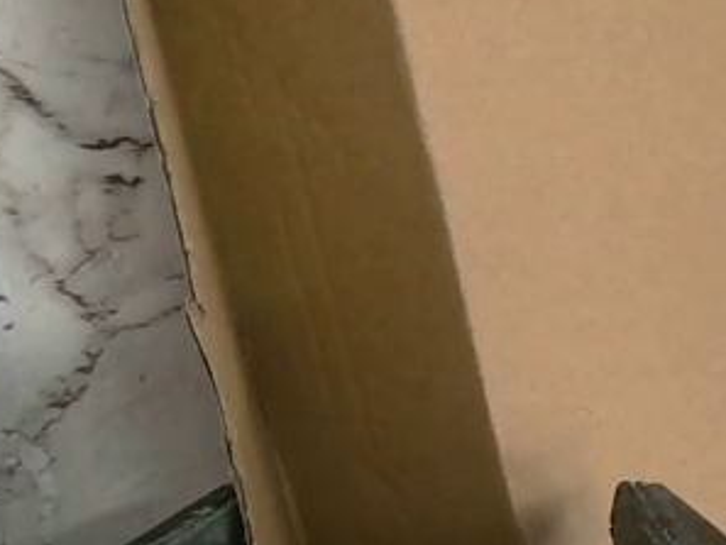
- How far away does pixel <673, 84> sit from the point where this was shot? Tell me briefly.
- Estimated at 0.187 metres.
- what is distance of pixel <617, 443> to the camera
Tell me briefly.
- Maybe 0.162 metres.
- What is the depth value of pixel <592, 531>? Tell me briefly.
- It's about 0.155 metres away.
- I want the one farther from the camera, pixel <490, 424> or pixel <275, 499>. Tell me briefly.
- Pixel <275, 499> is farther.
